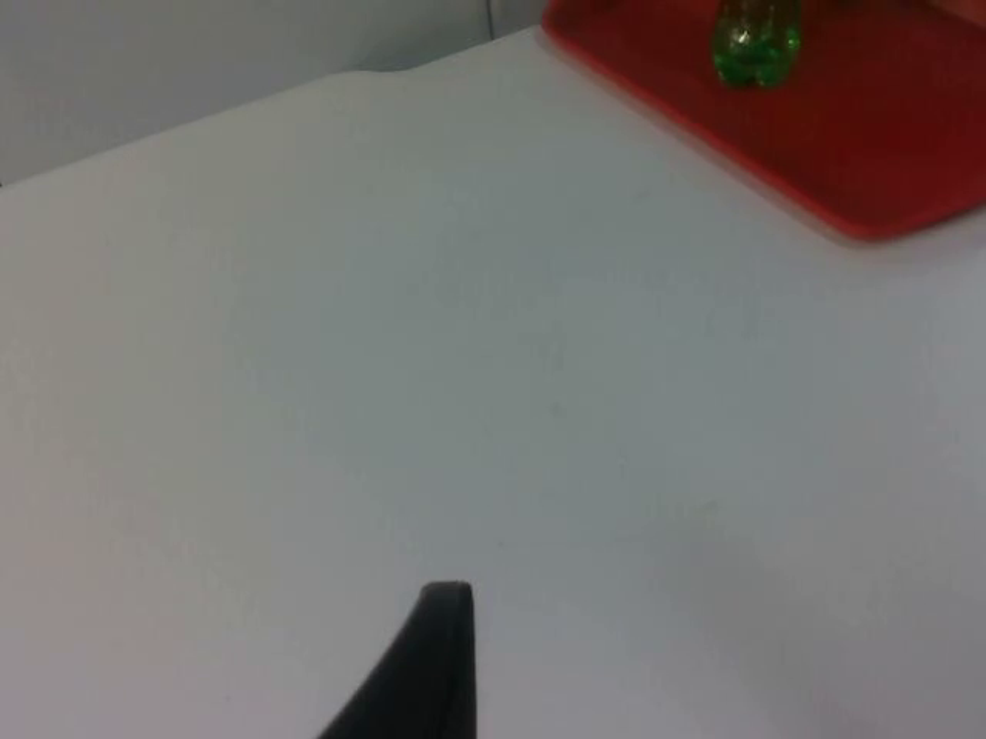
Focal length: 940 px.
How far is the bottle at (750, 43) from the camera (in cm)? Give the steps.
Physical span ≈ 6.0 cm
Edges: (712, 43), (800, 43)
Span in pixels = 800 - 712 = 88 px
Distance from the camera = focal length · physical span / span in pixels = 940 · 6.0 / 88 = 64.1 cm
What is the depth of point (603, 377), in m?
0.515
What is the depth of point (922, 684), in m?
0.392
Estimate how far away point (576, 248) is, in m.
0.586
